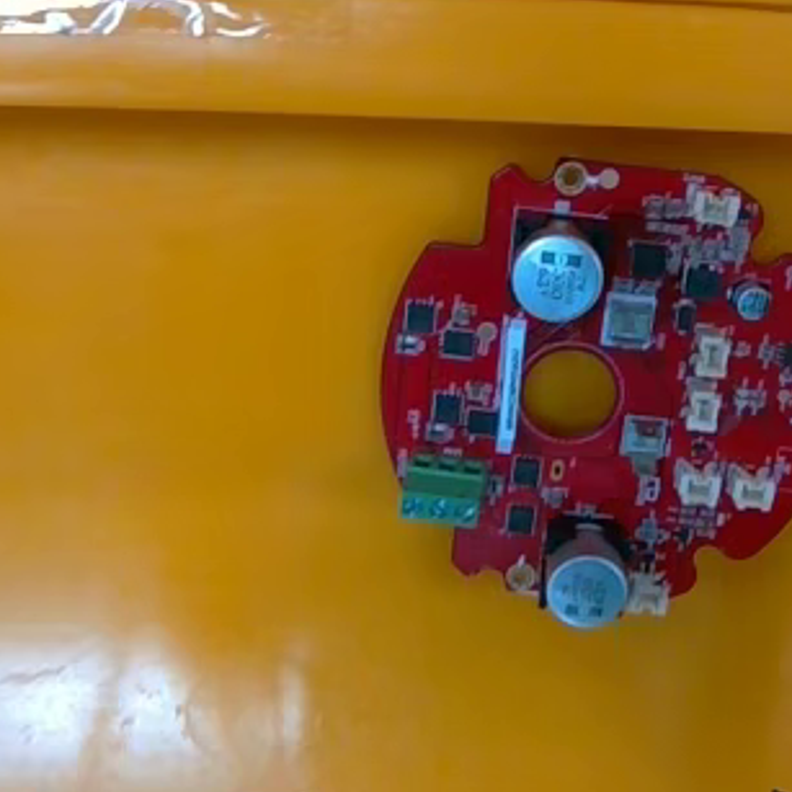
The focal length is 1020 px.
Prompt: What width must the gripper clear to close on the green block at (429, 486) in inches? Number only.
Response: 0.6

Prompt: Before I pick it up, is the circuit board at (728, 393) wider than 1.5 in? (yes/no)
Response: yes

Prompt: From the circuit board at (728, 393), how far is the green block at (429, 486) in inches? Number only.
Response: 2.4

